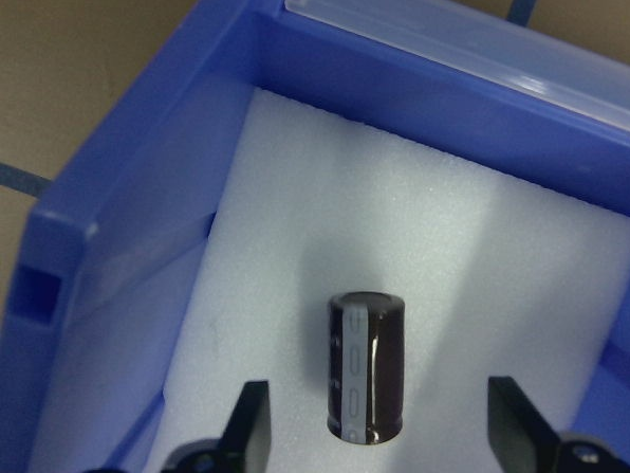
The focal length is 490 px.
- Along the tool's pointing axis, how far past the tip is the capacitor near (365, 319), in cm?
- 2.5 cm.
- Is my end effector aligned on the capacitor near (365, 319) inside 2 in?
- Yes.
